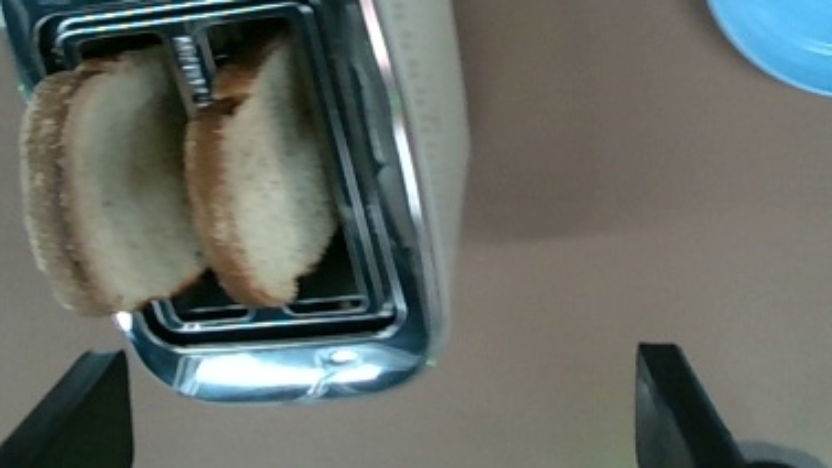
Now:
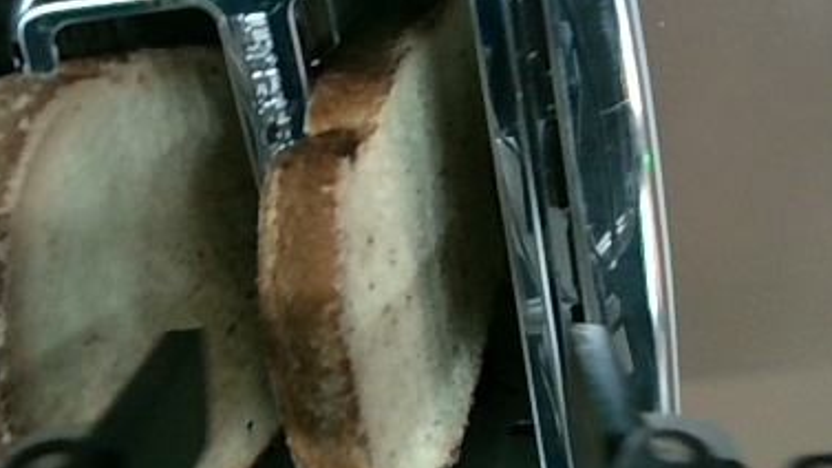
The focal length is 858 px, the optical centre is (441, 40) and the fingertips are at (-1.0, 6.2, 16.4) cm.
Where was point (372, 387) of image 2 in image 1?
[249, 227]
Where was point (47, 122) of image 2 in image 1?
[79, 99]
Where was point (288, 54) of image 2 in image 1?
[204, 56]
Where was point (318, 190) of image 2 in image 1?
[212, 131]
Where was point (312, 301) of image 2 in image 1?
[209, 185]
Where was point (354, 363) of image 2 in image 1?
[235, 214]
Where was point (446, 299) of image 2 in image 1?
[309, 184]
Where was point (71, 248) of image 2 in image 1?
[94, 160]
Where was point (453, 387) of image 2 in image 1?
[314, 233]
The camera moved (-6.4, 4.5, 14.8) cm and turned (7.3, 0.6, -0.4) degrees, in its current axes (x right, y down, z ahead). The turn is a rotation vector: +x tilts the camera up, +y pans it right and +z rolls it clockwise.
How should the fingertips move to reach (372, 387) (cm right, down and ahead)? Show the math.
Match in image 1: (249, 227)
Lens distortion: small
Corrected for the turn = (249, 227) rotated by (-7.3, -0.6, 0.4) degrees = (230, 345)
Shift in x = 230 - 372 = -142 px
Pixels from centre = 230 - 441 = -211 px
Depth = (focal length * move right - pixels from centre * move ahead) / shift = (858 * (-6.4) - (-211) * 14.8) / (-142) = (-5491.2 - (-3122.8)) / (-142) = -2368.4 / (-142) = 16.7 cm
Right of the camera = (x - centre x) * depth / focal length = (372 - 441) * 16.7 / 858 = -1.3 cm
Down from the camera = (y - centre y) * depth / focal length = (387 - 40) * 16.7 / 858 = 6.8 cm
Offset = (right, down, depth) - fingertips = (-1.3, 6.8, 16.7) - (-1.0, 6.2, 16.4) = (-0.3, 0.6, 0.3) cm
Would the fingertips close on that exact spot? yes
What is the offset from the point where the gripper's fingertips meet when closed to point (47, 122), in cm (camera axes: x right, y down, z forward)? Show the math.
Match in image 1: (79, 99)
Lens distortion: small
Corrected for the turn = (79, 99) rotated by (-7.3, -0.6, 0.4) degrees = (61, 208)
Shift in y = 208 - 122 = 86 px
Pixels from centre = 208 - 40 = 168 px
Depth = (focal length * move down - pixels from centre * move ahead) / shift = (858 * 4.5 - 168 * 14.8) / 86 = (3861 - 2486.4) / 86 = 1374.6 / 86 = 16.0 cm
Right of the camera = (x - centre x) * depth / focal length = (47 - 441) * 16.0 / 858 = -7.3 cm
Down from the camera = (y - centre y) * depth / focal length = (122 - 40) * 16.0 / 858 = 1.5 cm
Offset = (right, down, depth) - fingertips = (-7.3, 1.5, 16.0) - (-1.0, 6.2, 16.4) = (-6.3, -4.7, -0.4) cm
Would the fingertips close on that exact spot? no
